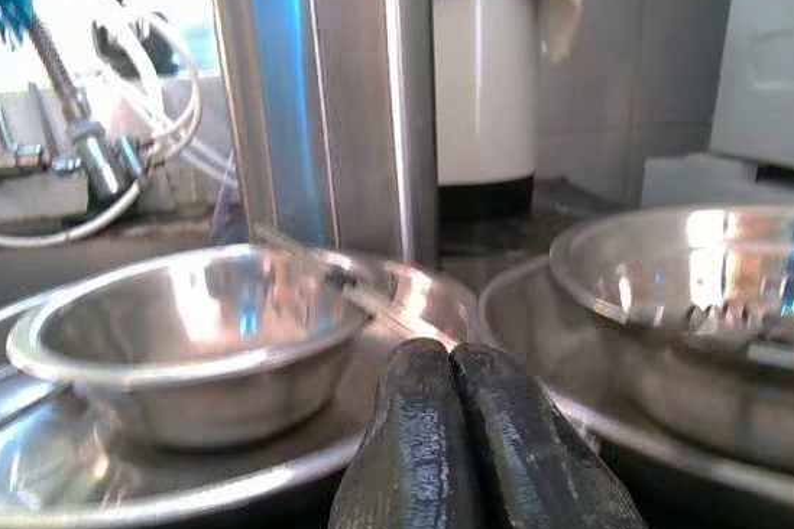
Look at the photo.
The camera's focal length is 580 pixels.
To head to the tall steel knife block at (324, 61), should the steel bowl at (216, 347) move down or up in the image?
Up
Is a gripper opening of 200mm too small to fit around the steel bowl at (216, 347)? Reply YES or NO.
NO
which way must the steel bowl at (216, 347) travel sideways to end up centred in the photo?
Right
